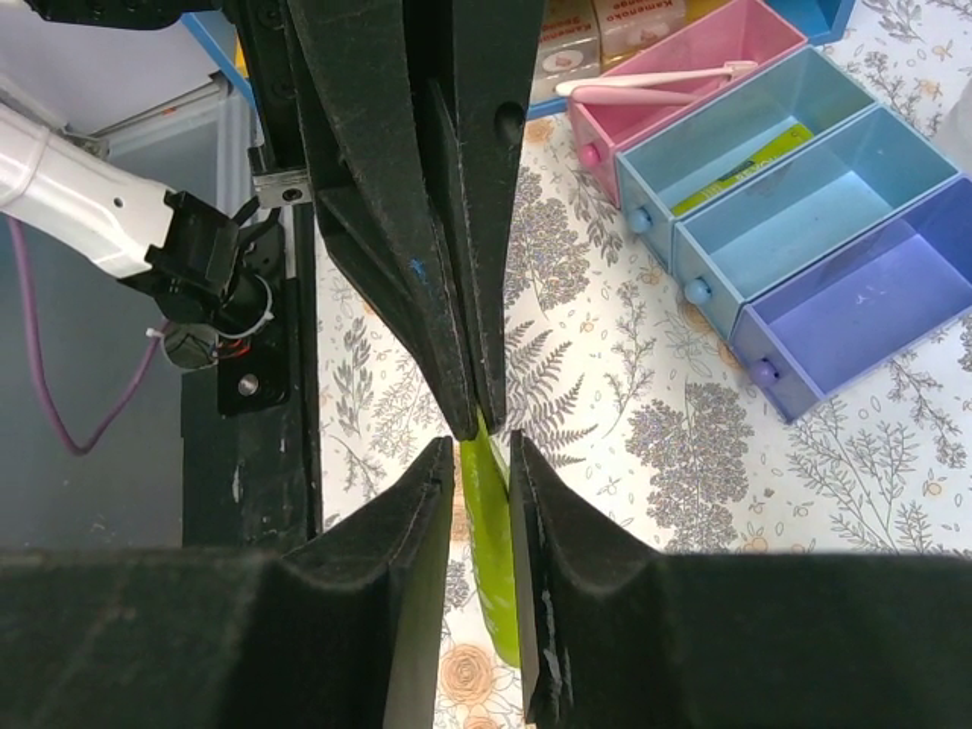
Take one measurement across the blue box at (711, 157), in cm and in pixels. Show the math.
Real span ≈ 18.4 cm
Edge pixels: (629, 223), (831, 62)
Apparent span = √((831 - 629)² + (223 - 62)²) = 258 px
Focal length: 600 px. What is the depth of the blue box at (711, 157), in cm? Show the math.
Distance from the camera = focal length × real span / apparent span = 600 × 18.4 / 258 = 42.8 cm
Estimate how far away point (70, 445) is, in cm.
56.9
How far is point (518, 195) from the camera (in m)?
0.544
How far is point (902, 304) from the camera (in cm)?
42.6
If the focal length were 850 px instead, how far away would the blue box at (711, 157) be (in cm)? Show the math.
Distance from the camera = focal length × real span / apparent span = 850 × 18.4 / 258 = 60.6 cm
